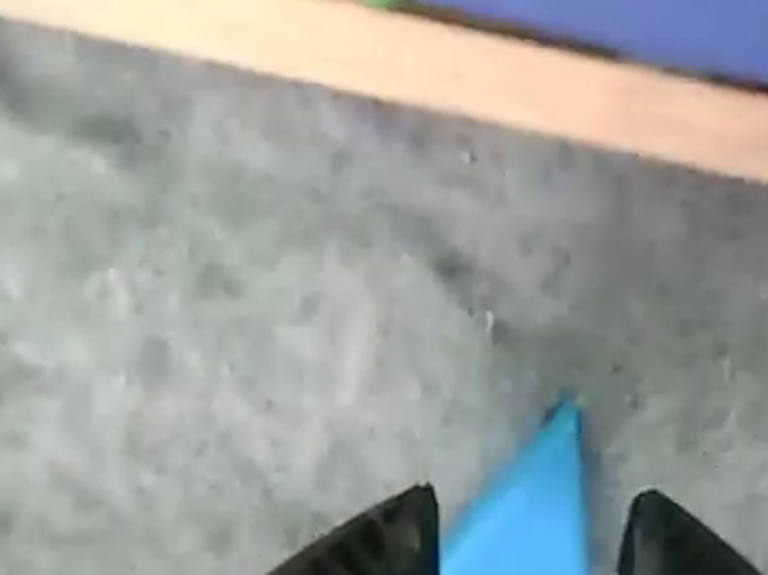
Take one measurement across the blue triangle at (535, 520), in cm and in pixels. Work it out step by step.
Actual size ≈ 1.9 cm
Edges: (456, 524), (585, 519)
Size in the image = √((585 - 456)² + (524 - 519)²) = 129 px
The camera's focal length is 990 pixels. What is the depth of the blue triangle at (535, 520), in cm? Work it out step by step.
Distance from the camera = focal length × actual size / size in the image = 990 × 1.9 / 129 = 14.6 cm
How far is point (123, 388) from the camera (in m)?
0.144
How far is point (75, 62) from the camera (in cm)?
12.5
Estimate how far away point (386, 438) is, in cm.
14.6
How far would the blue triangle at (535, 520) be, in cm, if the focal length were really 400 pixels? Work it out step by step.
Distance from the camera = focal length × actual size / size in the image = 400 × 1.9 / 129 = 5.9 cm
